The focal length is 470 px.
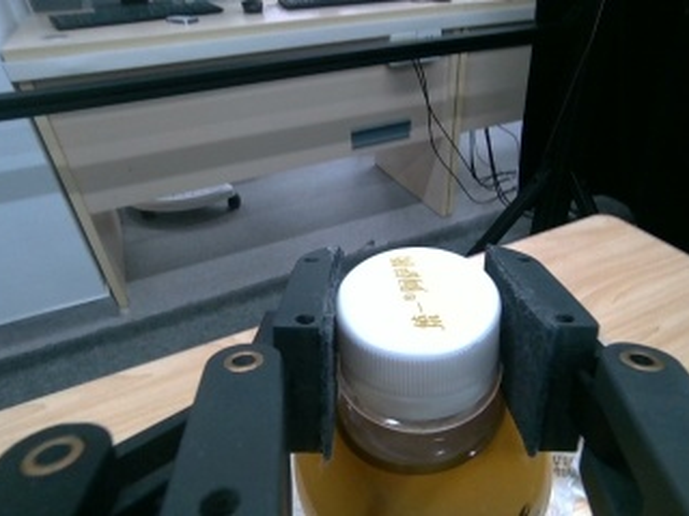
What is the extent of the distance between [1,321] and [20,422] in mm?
1172

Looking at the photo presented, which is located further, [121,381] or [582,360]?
[121,381]

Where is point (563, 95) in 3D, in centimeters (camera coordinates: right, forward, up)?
(62.6, 130.5, 46.5)

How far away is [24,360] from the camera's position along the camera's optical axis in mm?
1309

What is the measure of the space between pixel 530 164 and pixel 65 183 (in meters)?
1.335

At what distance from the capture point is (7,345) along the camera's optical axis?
1359 mm

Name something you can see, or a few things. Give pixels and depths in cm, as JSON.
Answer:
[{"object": "white cap", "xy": [418, 317], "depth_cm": 7.8}]

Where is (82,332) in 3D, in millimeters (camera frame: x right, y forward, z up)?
(-760, 1388, -217)

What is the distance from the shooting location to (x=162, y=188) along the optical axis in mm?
1343

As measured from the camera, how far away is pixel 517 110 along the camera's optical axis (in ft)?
5.530

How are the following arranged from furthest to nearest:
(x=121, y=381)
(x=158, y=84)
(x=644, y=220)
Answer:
(x=644, y=220) > (x=158, y=84) > (x=121, y=381)

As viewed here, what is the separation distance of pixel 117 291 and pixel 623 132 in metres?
1.626

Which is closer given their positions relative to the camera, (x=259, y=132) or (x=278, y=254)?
(x=259, y=132)

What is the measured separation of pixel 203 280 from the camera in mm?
1562

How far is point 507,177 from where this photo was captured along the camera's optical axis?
1.893m

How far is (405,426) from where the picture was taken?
0.248 ft

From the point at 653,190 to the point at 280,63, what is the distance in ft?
3.915

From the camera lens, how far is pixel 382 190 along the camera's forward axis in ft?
6.576
